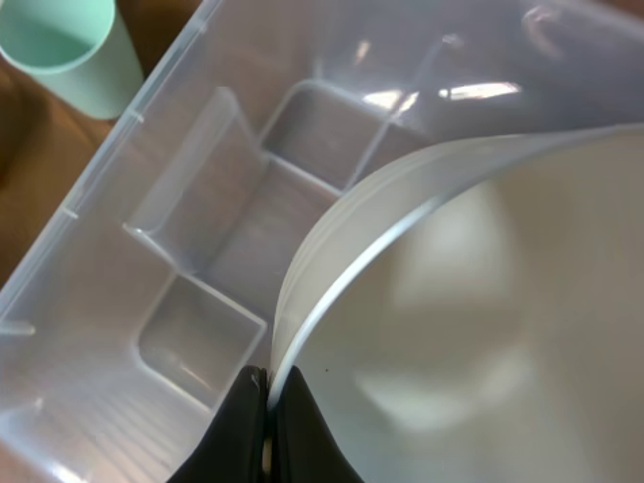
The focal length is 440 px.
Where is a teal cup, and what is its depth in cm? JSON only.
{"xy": [62, 39], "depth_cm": 30.7}
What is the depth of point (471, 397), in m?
0.141
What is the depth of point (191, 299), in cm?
30.8
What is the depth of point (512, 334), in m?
0.137
